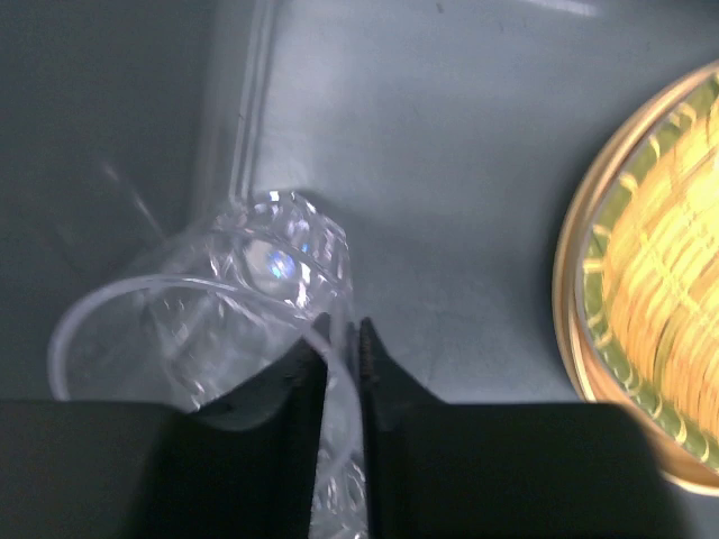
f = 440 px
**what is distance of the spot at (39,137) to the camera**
~19 centimetres

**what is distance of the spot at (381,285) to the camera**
~21 centimetres

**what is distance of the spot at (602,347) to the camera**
~17 centimetres

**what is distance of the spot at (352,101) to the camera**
~20 centimetres

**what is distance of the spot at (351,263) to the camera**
~21 centimetres

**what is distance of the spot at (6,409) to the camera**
~3 centimetres

